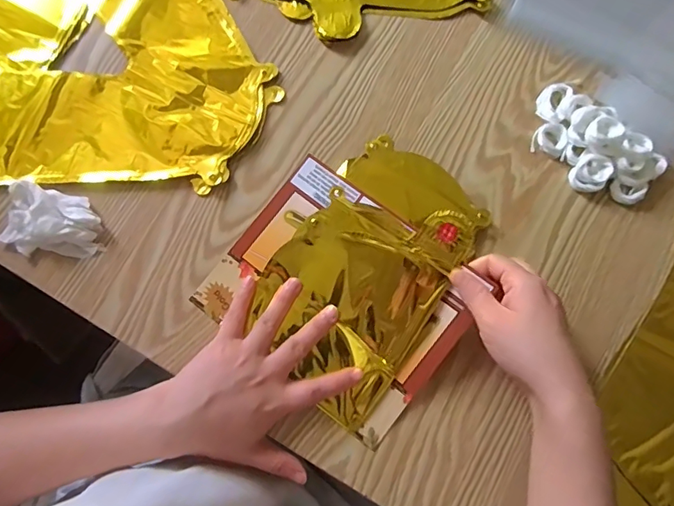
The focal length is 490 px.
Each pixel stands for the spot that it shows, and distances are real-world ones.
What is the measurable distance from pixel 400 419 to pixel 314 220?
17.7 cm

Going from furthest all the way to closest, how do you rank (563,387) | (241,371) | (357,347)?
1. (357,347)
2. (241,371)
3. (563,387)

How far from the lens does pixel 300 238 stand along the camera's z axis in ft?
1.373

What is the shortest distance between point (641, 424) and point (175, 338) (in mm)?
387

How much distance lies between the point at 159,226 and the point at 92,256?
6.2cm

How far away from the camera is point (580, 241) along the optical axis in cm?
44.4

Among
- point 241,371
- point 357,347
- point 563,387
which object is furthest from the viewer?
point 357,347

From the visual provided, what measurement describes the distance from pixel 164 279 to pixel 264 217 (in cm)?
10.0

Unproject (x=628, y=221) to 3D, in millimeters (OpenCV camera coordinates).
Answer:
(254, -28, 449)

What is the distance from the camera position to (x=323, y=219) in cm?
41.8

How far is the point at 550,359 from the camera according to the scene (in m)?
0.331

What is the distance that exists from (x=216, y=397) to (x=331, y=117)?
0.259m

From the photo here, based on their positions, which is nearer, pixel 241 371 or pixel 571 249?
pixel 241 371

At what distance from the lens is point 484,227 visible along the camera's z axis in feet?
1.418

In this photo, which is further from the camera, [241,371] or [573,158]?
[573,158]

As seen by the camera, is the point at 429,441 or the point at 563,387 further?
the point at 429,441

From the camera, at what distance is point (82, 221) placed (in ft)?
1.284

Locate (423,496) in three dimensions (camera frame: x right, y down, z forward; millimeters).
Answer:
(66, 192, 400)

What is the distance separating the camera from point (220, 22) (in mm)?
441

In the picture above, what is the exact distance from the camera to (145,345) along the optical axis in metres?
0.396

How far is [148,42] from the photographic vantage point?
0.429 meters

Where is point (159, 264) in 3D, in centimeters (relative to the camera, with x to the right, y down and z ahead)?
(-15.3, 1.0, 40.8)

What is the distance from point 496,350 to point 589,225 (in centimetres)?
17.1
